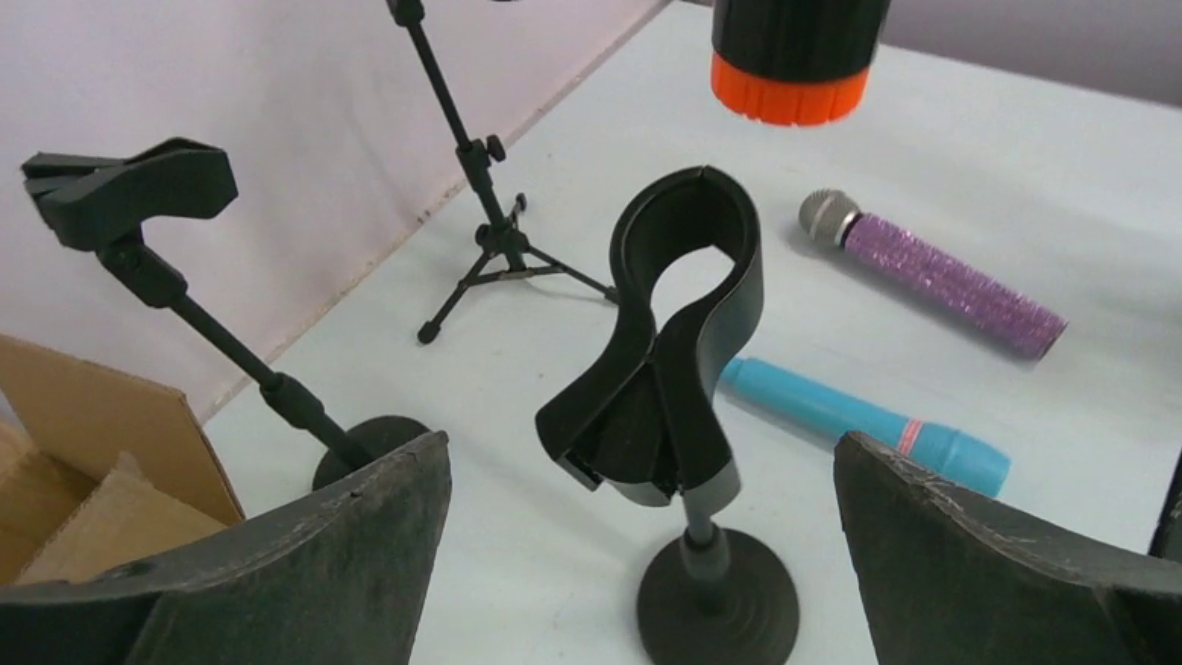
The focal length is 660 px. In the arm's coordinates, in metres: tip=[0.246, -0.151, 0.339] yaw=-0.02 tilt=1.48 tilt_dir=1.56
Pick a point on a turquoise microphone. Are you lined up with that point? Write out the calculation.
Turquoise microphone: pixel (797, 398)
Where the gripper would land if lowered straight down: (657, 490)
Gap right in the image ≈ 0.065 m
Gap up in the image ≈ 0.193 m
Image right, in the arm's axes = (cos(yaw), sin(yaw)) = (cos(-0.02), sin(-0.02)) = (1.000, -0.020)
Image up, in the arm's axes = (-sin(yaw), cos(yaw)) = (0.020, 1.000)
Move = gap right * image right + gap up * image up = 0.065 * (1.000, -0.020) + 0.193 * (0.020, 1.000) = (0.069, 0.192) m
Target = tip + move = (0.246, -0.151) + (0.069, 0.192) = (0.315, 0.041) m
Distance to move = sqrt(0.069^2 + 0.192^2) = 0.204 m
Lined up (within 0.02 m)? 0.204 >= 0.02, so no
